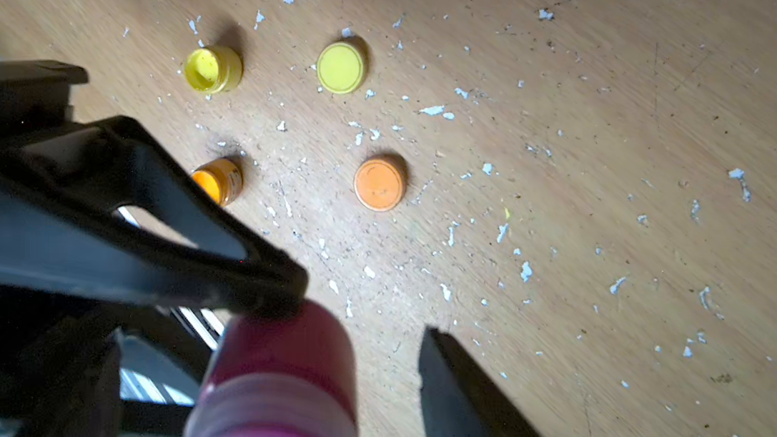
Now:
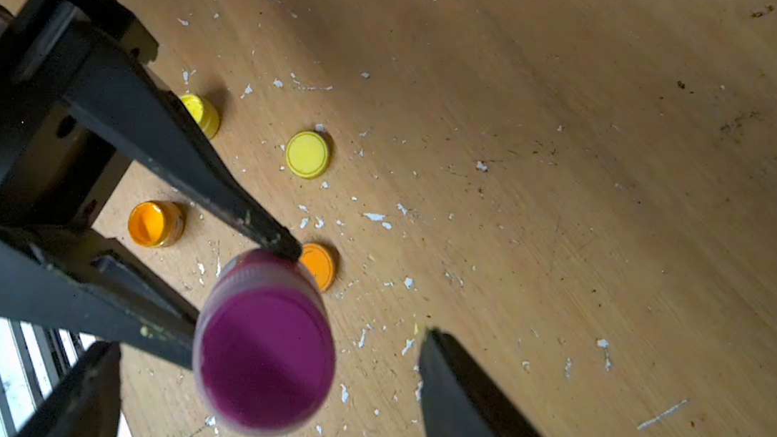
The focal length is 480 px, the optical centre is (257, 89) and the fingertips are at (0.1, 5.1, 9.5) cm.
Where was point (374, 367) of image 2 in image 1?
[471, 261]
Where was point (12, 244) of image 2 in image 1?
out of view
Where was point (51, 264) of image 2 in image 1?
[13, 430]
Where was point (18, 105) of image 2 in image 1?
out of view
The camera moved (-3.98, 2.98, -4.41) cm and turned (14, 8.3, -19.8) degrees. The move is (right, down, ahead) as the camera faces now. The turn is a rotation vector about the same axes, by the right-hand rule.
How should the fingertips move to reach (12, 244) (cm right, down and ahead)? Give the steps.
Same point in image 1: out of view, so can't triangulate
Estimated depth: about 12.7 cm
Right of the camera: about -6.5 cm
Down from the camera: about 3.8 cm
Offset = (right, down, depth) - fingertips = (-6.5, 3.8, 12.7) - (0.1, 5.1, 9.5) = (-6.6, -1.3, 3.2) cm
Between the fingers? no
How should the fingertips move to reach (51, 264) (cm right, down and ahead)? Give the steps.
Same point in image 1: (13, 430)
Lens distortion: small
Without the rotation = (13, 430) rotated by (-14, -8.3, 19.8) degrees = (-326, 540)
Parallax in x = -326 - 51 = -377 px
Pixels from centre = -326 - 257 = -583 px
Depth = (focal length * move right - pixels from centre * move ahead) / parallax = (480 * (-3.98) - (-583) * (-4.41)) / (-377) = (-1910.4 - 2571.03) / (-377) = -4481.43 / (-377) = 11.9 cm
Right of the camera: about -5.1 cm
Down from the camera: about 4.1 cm
Offset = (right, down, depth) - fingertips = (-5.1, 4.1, 11.9) - (0.1, 5.1, 9.5) = (-5.2, -1.0, 2.4) cm
Between the fingers? no
